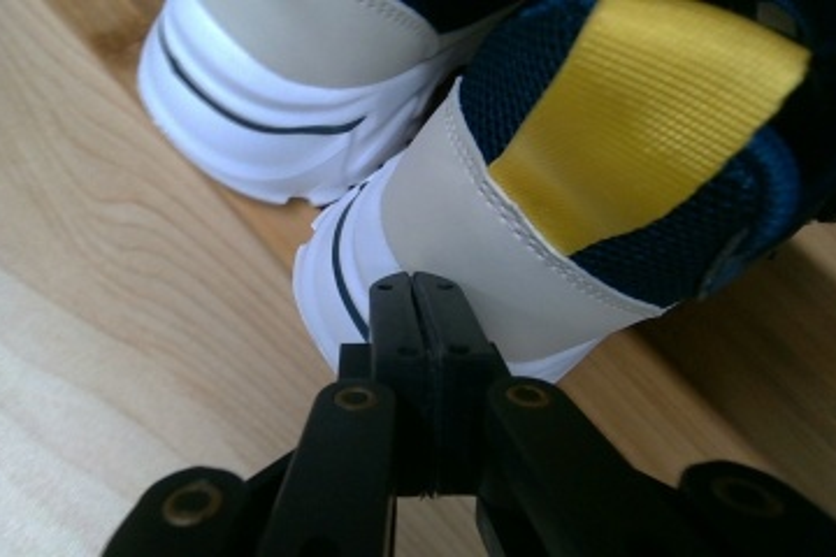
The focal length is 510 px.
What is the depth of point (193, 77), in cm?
13.1
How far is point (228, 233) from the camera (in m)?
0.16
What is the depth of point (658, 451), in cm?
16.6
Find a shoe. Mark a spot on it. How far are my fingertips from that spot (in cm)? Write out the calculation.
Where the fingertips would meet: at (408, 307), depth ≈ 11.2 cm
Shoe: at (535, 203), depth ≈ 10.1 cm
Ahead = object depth − fingertip depth = 10.1 − 11.2 = -1.1 cm
Right of the fingertips ≈ 2.5 cm
Down from the fingertips ≈ -2.2 cm
Distance = √(ahead² + right² + down²) = √((-1.1)² + 2.5² + (-2.2)²) = 3.5 cm
